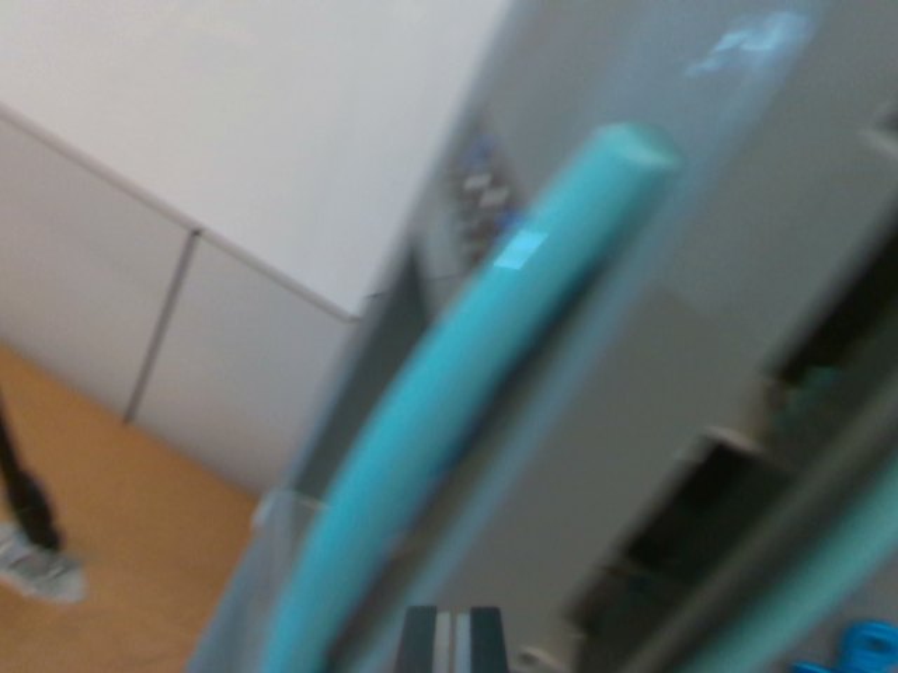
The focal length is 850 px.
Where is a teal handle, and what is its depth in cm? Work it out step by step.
Pixel: (463, 379)
Edges: (406, 364), (481, 417)
Span in pixels = √((481 − 406)² + (417 − 364)²) = 92 px
Real span ≈ 2.6 cm
Distance from the camera = focal length × real span / span in pixels = 850 × 2.6 / 92 = 24.0 cm
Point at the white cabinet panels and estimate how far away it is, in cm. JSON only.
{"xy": [211, 323], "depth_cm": 66.9}
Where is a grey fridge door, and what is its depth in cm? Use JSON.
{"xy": [660, 365], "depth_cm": 21.0}
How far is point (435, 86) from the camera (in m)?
0.552
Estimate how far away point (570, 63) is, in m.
0.263
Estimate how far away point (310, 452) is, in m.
0.415
